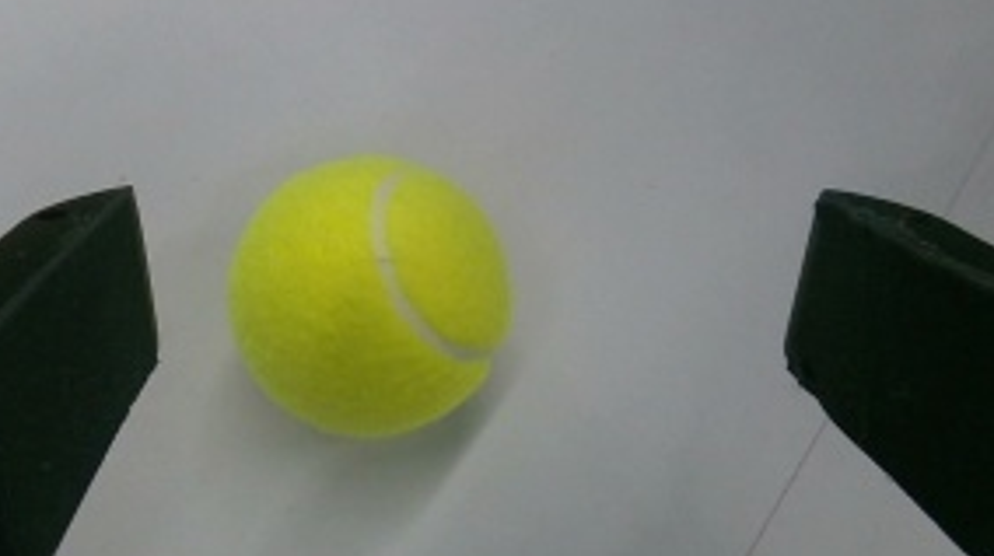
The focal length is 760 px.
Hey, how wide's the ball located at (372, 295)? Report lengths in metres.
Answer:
0.061 m
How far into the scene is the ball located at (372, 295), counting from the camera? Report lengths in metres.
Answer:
0.151 m
